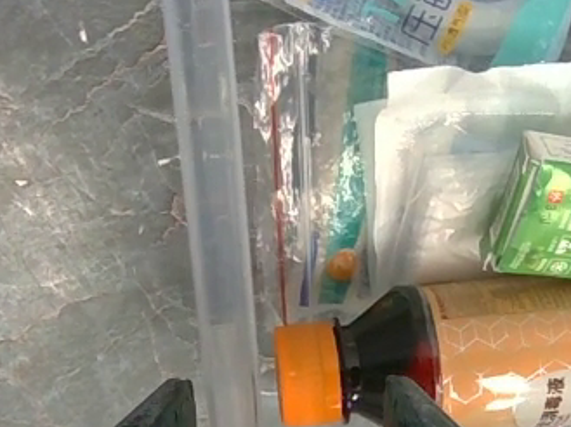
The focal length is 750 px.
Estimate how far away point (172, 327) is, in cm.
24.1
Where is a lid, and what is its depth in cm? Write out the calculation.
Location: (308, 358)
Opposite edges: (304, 323), (313, 426)
Size in the image = sqrt((313 - 304)^2 + (426 - 323)^2) = 103 px
Real size: about 2.7 cm
Depth = focal length * real size / size in the image = 750 * 2.7 / 103 = 19.7 cm
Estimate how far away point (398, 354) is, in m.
0.19
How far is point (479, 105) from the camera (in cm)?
18.5
